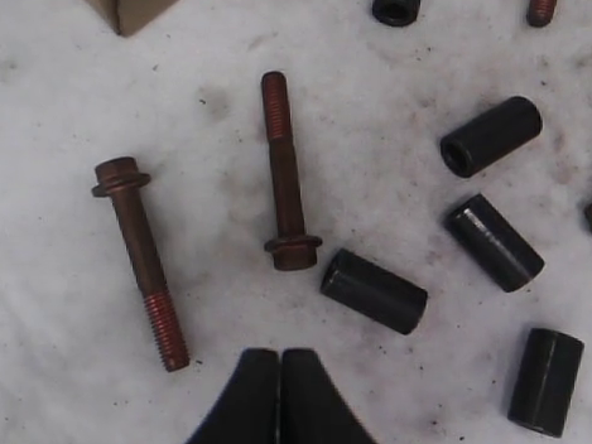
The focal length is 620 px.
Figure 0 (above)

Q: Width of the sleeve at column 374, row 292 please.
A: 1.7 cm
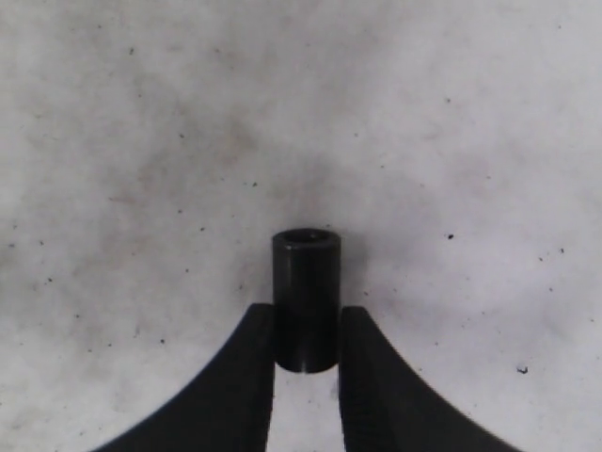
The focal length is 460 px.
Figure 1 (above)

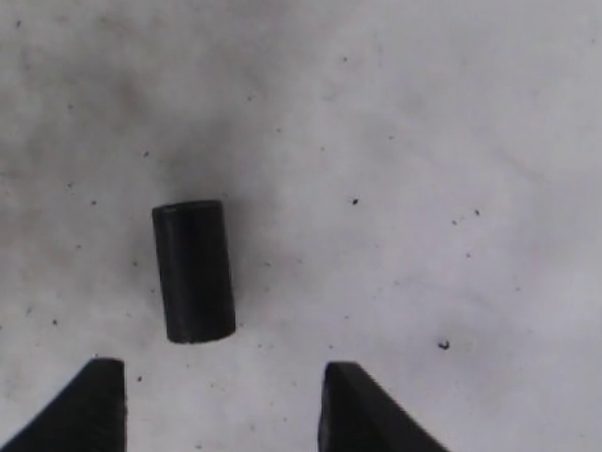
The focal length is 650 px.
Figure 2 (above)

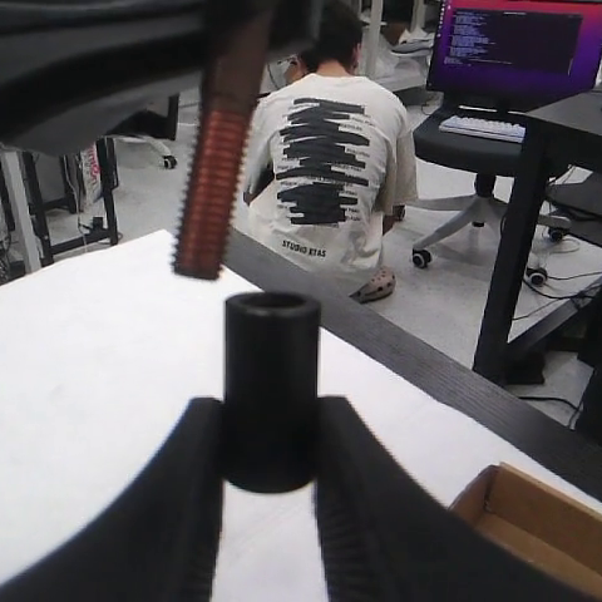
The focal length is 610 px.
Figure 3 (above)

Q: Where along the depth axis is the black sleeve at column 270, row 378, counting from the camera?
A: 10.9 cm
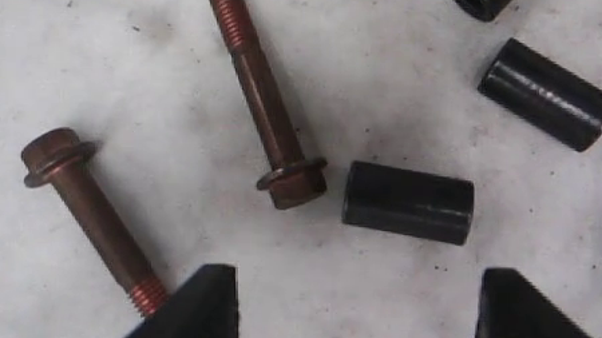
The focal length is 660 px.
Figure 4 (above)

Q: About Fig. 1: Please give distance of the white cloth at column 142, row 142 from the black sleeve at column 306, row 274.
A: 5.6 cm
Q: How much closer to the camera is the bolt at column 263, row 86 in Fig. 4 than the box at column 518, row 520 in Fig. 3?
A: 23.1 cm
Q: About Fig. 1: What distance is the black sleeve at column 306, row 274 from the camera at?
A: 11.1 cm
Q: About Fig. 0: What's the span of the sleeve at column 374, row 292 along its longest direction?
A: 3.6 cm
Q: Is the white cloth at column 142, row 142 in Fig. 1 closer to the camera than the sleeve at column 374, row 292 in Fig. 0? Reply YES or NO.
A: YES
